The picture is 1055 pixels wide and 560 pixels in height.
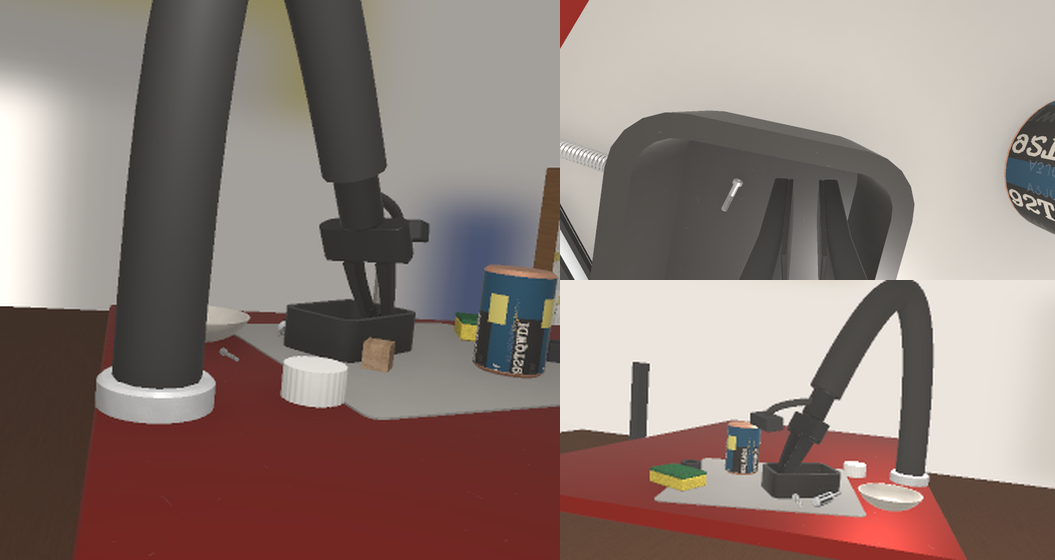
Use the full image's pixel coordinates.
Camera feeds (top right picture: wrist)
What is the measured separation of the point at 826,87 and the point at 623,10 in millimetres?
96

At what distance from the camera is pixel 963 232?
5.39 inches

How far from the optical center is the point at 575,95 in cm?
11.0

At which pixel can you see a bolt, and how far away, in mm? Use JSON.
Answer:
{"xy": [731, 193], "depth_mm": 116}

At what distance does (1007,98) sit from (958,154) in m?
0.039

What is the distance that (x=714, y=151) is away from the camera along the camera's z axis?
0.116 m

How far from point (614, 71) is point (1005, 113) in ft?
0.637

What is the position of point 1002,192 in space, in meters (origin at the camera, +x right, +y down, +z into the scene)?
(0.108, 0.029, 0.136)

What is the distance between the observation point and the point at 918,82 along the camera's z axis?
0.123 metres

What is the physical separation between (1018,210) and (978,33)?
0.095m

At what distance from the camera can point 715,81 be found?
0.376ft

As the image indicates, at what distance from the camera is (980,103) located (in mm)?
128

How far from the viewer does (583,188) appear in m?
0.116

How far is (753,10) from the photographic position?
112 mm

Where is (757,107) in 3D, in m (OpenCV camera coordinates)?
(-0.024, -0.016, 0.118)
